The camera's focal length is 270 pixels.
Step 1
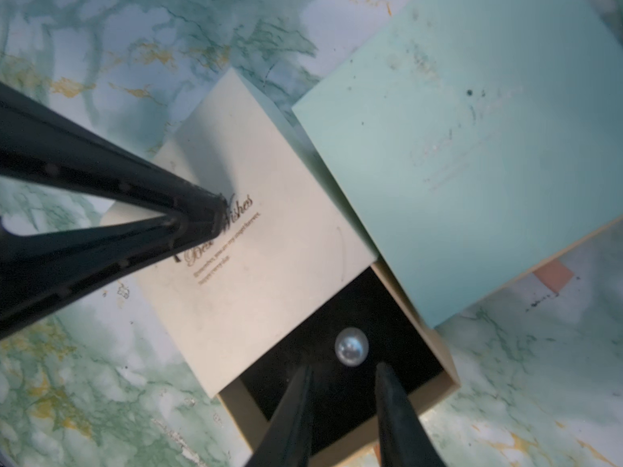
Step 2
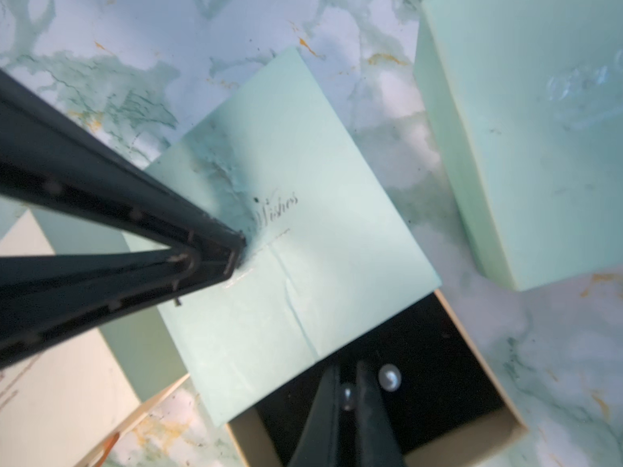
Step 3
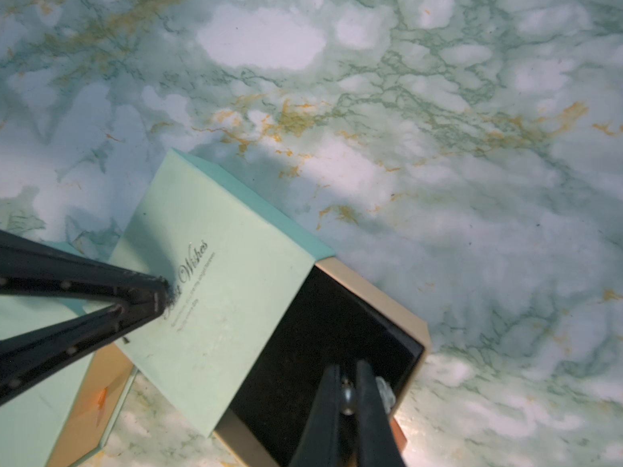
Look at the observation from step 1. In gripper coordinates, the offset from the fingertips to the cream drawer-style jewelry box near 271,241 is 2.7 centimeters left, 3.5 centimeters up and 3.1 centimeters forward.
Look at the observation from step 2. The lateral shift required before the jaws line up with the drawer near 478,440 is 4.3 centimeters right.
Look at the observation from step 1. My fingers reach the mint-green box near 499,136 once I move 5.3 centimeters right, 7.3 centimeters up and 3.0 centimeters forward.
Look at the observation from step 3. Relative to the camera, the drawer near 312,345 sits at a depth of 11.3 centimeters.
